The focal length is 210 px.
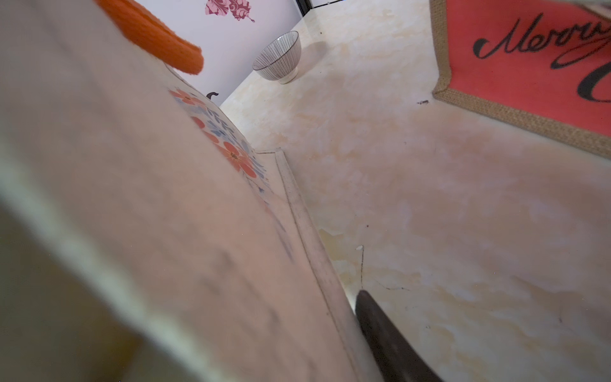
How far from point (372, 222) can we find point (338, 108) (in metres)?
0.194

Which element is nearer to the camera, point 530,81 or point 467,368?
point 467,368

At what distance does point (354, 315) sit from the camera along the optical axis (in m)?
0.085

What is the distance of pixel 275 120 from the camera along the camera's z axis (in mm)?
419

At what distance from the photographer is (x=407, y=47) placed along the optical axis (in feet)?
1.075

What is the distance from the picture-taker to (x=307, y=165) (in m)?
0.303

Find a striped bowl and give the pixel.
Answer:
(279, 56)

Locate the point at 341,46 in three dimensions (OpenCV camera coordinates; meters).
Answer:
(0.089, -0.261, 0.439)

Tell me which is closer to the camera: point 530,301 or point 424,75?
point 530,301

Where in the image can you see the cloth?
(165, 199)

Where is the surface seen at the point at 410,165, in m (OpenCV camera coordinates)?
(0.117, -0.017, 0.222)

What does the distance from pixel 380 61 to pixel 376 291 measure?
1.052 feet

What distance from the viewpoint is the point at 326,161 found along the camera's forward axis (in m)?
0.289

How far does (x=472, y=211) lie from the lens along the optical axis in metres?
0.173

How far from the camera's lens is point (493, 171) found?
0.592 feet

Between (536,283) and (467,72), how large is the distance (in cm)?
18.0

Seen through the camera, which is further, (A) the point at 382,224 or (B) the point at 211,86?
(B) the point at 211,86

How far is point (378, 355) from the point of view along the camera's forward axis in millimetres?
67

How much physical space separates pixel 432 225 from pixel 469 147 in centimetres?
8.2
